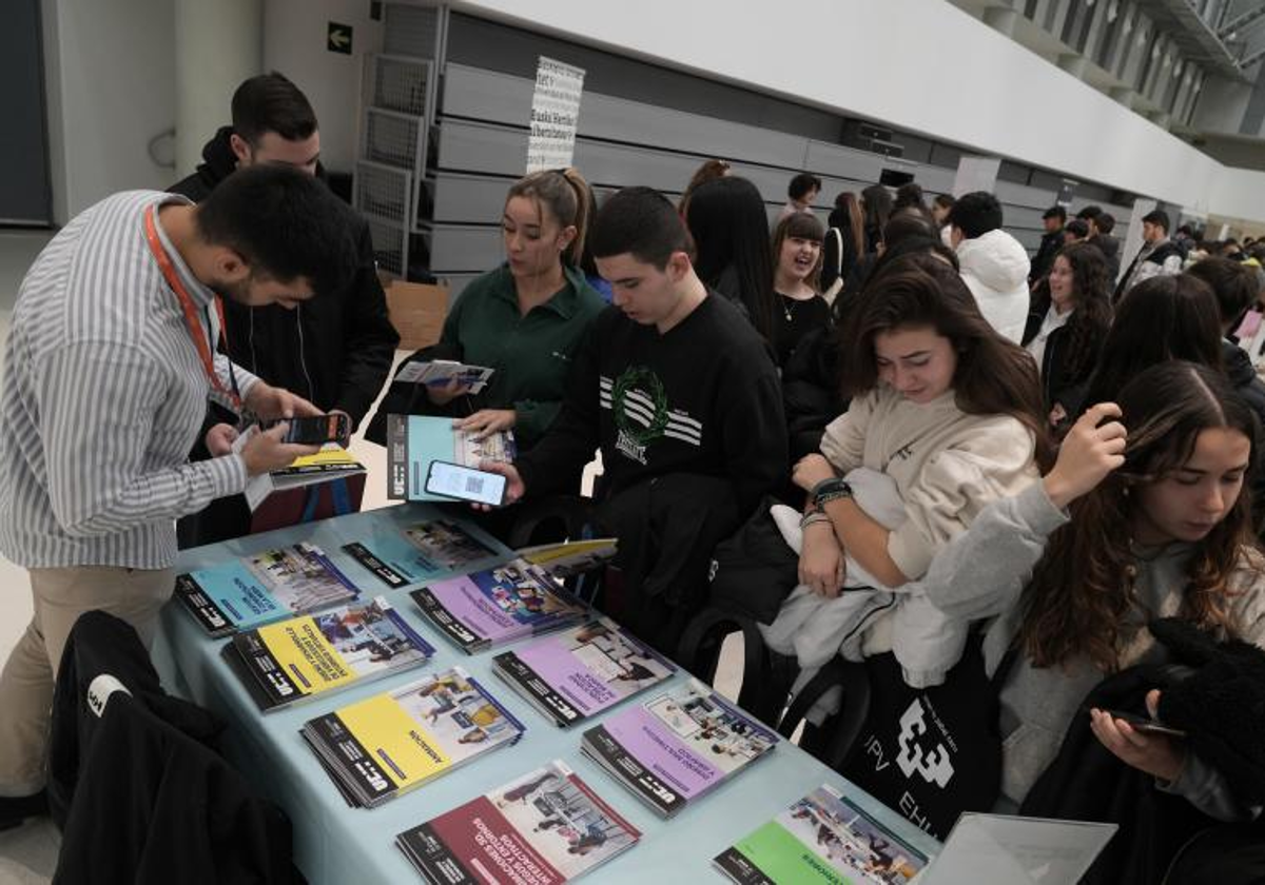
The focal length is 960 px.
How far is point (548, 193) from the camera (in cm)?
197.9
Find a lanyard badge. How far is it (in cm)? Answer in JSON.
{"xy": [191, 312], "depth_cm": 138.6}
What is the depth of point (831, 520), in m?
1.557
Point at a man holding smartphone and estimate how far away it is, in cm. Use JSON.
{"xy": [660, 415], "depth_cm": 177.4}
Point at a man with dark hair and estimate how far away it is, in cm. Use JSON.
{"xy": [308, 334], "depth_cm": 209.8}
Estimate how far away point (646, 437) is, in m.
1.809
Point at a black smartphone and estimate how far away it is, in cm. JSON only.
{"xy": [1145, 723], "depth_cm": 116.1}
